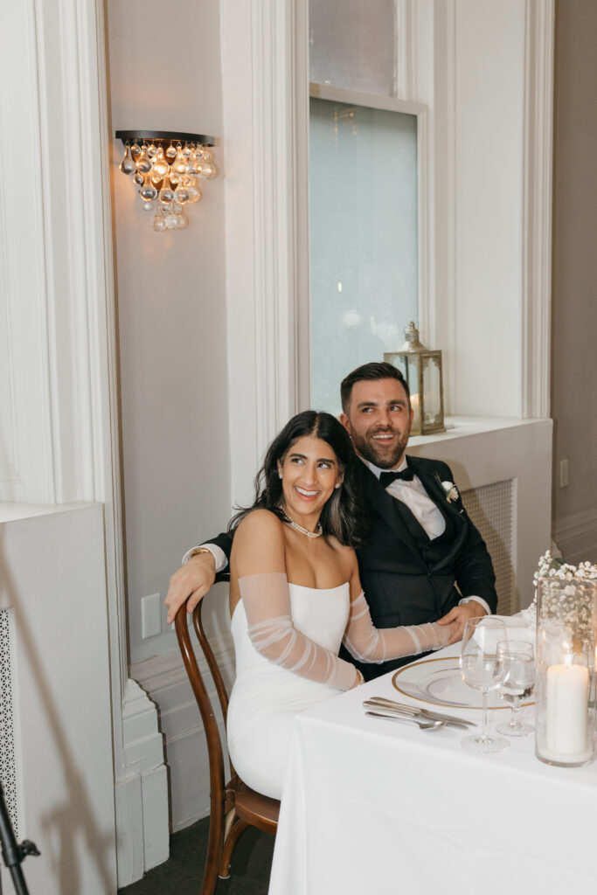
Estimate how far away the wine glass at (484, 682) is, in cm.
147.0
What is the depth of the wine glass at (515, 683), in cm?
147.7
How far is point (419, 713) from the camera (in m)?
1.562
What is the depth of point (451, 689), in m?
1.720
